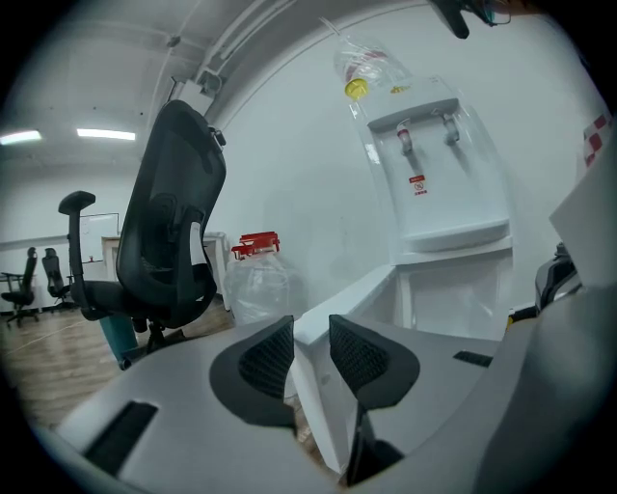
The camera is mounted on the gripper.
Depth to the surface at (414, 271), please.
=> Approx. 29.5 centimetres.
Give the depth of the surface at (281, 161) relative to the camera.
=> Approx. 83.9 centimetres.
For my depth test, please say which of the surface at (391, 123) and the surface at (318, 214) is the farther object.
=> The surface at (318, 214).
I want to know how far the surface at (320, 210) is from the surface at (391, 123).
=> Approx. 49.0 centimetres.
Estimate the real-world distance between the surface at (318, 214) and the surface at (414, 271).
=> Approx. 52.2 centimetres.
